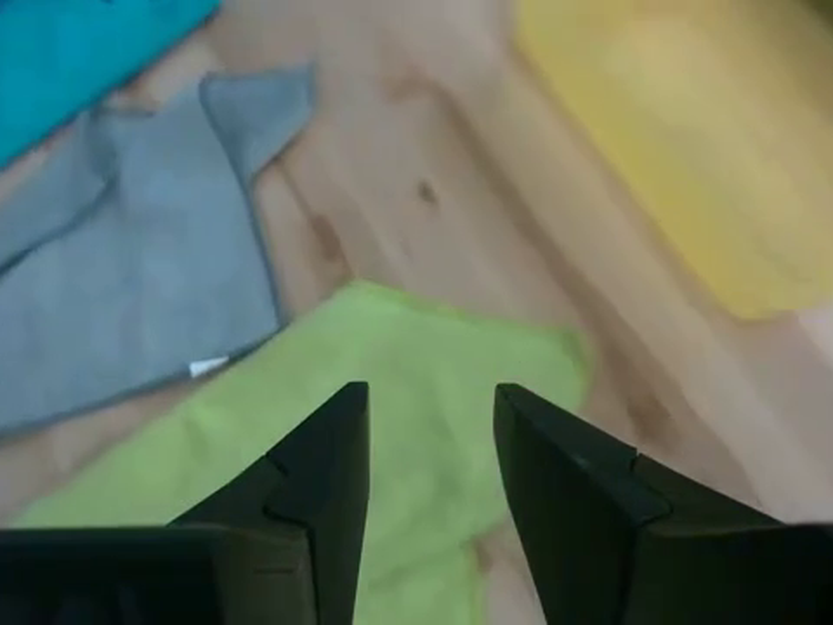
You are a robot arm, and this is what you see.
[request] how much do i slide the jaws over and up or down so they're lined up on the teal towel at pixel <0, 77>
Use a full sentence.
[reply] The lateral and vertical move bringing the gripper in line with the teal towel at pixel <0, 77> is 0.287m to the left and 0.070m up.
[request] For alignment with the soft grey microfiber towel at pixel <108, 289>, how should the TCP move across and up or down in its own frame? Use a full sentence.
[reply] The sideways and vertical offset from the gripper's axis to the soft grey microfiber towel at pixel <108, 289> is 0.183m to the left and 0.053m down.
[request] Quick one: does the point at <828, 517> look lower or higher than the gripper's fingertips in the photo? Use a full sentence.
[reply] The point at <828, 517> is lower in the photo.
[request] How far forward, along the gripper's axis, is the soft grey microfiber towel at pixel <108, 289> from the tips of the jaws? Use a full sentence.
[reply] Depth-wise, along the approach, the soft grey microfiber towel at pixel <108, 289> lies in front of the fingers by 0.228m.
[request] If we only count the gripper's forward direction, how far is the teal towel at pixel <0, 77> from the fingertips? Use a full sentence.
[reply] The forward offset of the teal towel at pixel <0, 77> from the gripper's fingertips along the gripper's pointing direction is 0.330m.
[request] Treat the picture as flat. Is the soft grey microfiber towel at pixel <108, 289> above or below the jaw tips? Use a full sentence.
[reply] In the picture, the soft grey microfiber towel at pixel <108, 289> is above the jaw tips.
